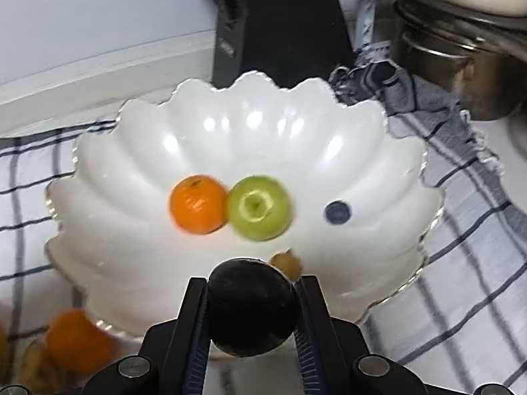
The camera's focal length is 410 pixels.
Q: What's the smaller orange near (x=199, y=199)'s width in centimetres? Roughly is fine.
A: 4 cm.
Q: which of the scalloped white bowl and the dark round fruit near (x=251, y=298) does the camera see from farther away
A: The scalloped white bowl.
Q: Not the length, the width: how wide is the green apple in centimetres? Roughly is fine.
A: 5 cm.
